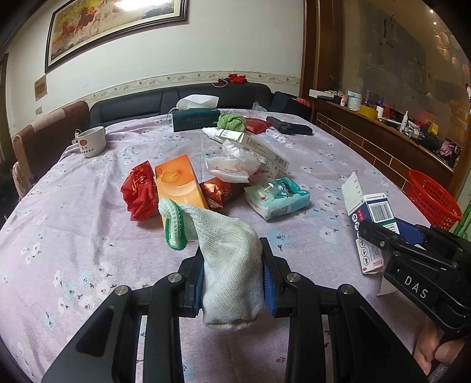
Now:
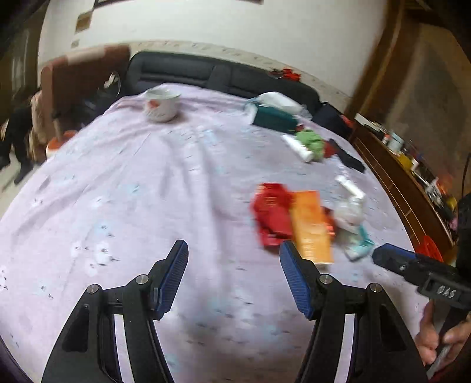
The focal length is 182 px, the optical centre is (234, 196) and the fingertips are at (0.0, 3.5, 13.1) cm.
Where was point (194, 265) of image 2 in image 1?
[80, 247]
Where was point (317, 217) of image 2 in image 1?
[185, 179]
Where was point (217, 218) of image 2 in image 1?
[103, 209]
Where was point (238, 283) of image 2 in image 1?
[105, 257]
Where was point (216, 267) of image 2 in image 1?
[92, 245]
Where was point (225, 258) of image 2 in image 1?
[101, 238]
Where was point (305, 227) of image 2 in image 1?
[169, 192]
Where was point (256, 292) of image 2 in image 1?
[118, 264]
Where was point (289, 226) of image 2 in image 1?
[153, 196]
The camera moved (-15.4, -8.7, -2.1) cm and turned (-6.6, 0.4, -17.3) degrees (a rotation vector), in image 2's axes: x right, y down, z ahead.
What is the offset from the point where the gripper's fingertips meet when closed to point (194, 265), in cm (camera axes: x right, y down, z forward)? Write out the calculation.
Match in image 1: (80, 247)
Lens distortion: too large to triangulate
Depth ≈ 17.5 cm
Right of the camera ≈ -4.2 cm
Down from the camera ≈ 7.2 cm
Offset = (right, down, depth) - fingertips = (-4.2, 7.2, 17.5) - (0.0, 3.5, 13.1) = (-4.2, 3.7, 4.4) cm
Between the fingers? no
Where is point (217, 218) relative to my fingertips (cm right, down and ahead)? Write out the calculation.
Match in image 1: (103, 209)
Lens distortion: too large to triangulate
Depth ≈ 22.5 cm
Right of the camera = (x - centre x) · depth / focal length = (217 - 234) · 22.5 / 182 = -2.1 cm
Down from the camera = (y - centre y) · depth / focal length = (218 - 196) · 22.5 / 182 = 2.7 cm
Offset = (right, down, depth) - fingertips = (-2.1, 2.7, 22.5) - (0.0, 3.5, 13.1) = (-2.1, -0.8, 9.4) cm
Between the fingers? no
